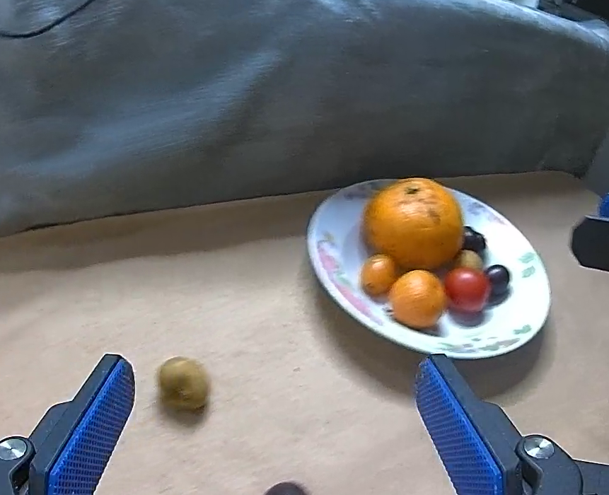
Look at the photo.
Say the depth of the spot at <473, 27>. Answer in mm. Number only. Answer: 297
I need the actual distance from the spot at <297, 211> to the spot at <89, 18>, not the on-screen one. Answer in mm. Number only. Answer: 205
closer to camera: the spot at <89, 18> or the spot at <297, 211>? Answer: spot at <89, 18>
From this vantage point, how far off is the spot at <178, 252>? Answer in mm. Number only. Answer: 299
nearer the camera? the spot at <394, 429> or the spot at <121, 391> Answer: spot at <121, 391>
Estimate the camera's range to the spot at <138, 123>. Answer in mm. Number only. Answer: 250
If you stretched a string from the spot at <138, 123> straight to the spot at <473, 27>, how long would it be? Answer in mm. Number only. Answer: 263
